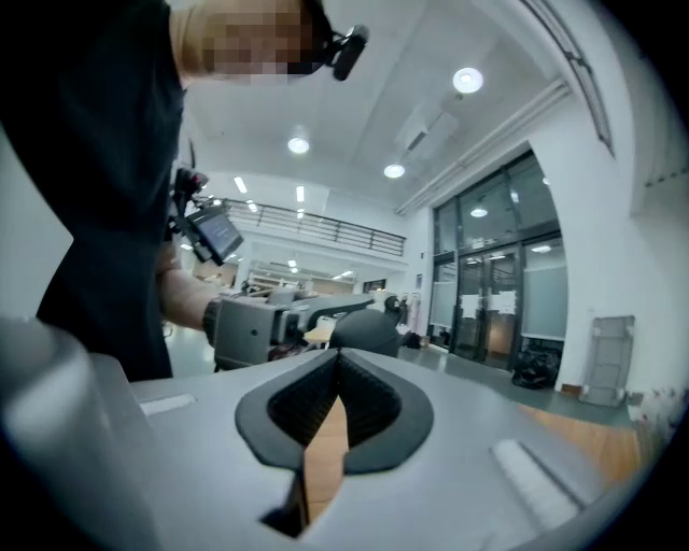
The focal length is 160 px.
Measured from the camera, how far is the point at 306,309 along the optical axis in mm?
188

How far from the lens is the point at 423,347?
3612mm

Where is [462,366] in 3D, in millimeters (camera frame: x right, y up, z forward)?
(2279, -1800, 2360)

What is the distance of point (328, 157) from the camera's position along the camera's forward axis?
12.856 feet

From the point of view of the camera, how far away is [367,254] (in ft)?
15.80

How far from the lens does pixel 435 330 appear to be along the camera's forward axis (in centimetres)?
374.9

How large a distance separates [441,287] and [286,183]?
5315 millimetres

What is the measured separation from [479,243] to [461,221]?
860mm

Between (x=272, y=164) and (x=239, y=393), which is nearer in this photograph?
(x=239, y=393)

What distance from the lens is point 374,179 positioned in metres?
4.45

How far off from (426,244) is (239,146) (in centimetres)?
589.7

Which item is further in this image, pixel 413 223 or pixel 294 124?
pixel 413 223

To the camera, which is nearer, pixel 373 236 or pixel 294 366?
pixel 294 366

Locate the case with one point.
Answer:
[367,330]

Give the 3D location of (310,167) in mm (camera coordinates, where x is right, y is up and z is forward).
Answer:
(-865, 2984, 4207)

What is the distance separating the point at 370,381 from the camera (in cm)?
7.2

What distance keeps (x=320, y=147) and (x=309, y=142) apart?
0.31m

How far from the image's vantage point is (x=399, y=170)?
3.91 metres
